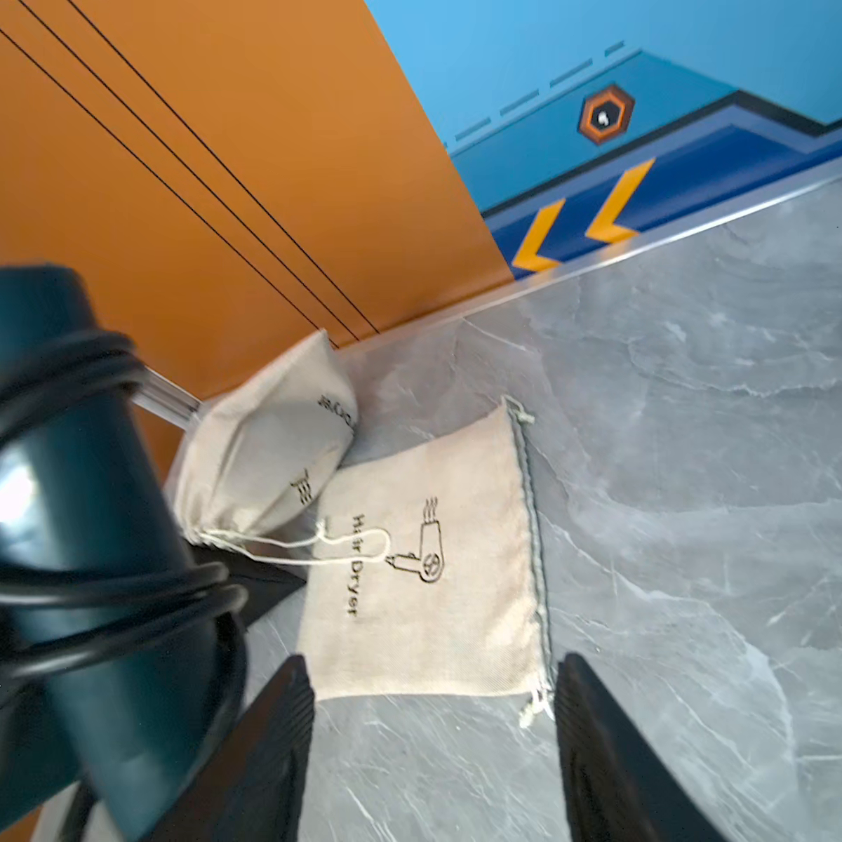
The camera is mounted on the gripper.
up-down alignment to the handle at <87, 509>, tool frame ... up 3 cm
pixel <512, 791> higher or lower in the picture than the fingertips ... lower
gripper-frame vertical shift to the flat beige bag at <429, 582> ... down 22 cm
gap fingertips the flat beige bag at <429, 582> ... 32 cm
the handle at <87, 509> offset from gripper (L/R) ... left 7 cm
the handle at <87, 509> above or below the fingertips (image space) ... above
